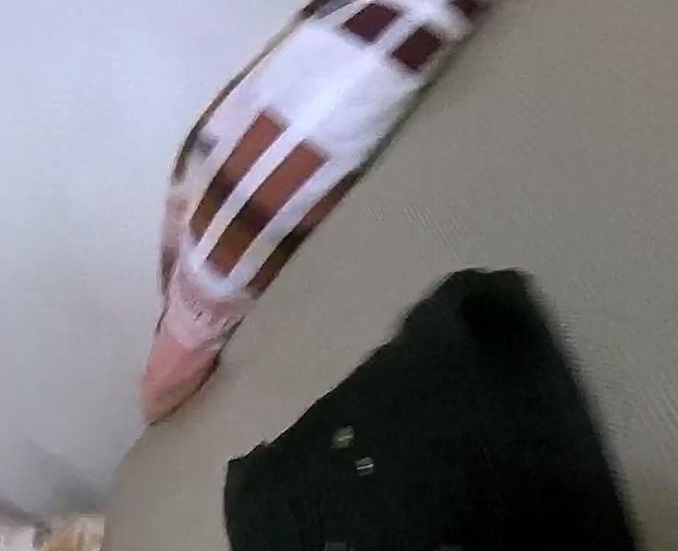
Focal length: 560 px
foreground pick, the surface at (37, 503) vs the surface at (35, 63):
the surface at (35, 63)
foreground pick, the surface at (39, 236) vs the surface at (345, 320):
the surface at (345, 320)
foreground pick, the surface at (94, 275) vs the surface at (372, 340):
the surface at (372, 340)
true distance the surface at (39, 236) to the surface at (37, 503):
763 mm
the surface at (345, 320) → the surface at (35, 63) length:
551 mm
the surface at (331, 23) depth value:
556 mm
